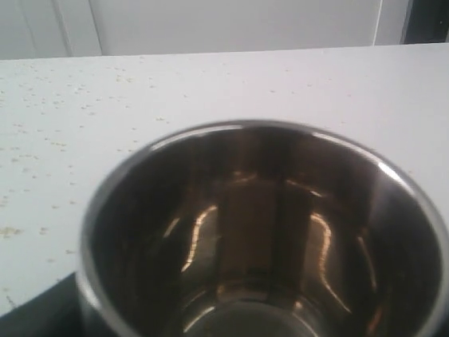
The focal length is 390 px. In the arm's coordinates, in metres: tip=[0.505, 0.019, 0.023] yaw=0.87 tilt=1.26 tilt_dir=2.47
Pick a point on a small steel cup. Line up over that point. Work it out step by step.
Small steel cup: pixel (262, 264)
Going straight down, the gripper lands at: (258, 334)
Gap right in the image ≈ 0.004 m
Gap up in the image ≈ -0.007 m (measured parallel to the ground, though from here the point appears above the landing spot)
Image right, in the arm's axes = (cos(yaw), sin(yaw)) = (cos(0.87), sin(0.87)) = (0.645, 0.764)
Image up, in the arm's axes = (-sin(yaw), cos(yaw)) = (-0.764, 0.645)
Move = gap right × image right + gap up × image up = 0.004 × (0.645, 0.764) + (-0.007) × (-0.764, 0.645) = (0.008, -0.001) m
Target = tip + move = (0.505, 0.019) + (0.008, -0.001) = (0.513, 0.018) m
Length of the move = √(0.008² + (-0.001)²) = 0.008 m
Lined up before the move (within 0.02 m)? 0.008 < 0.02, so yes
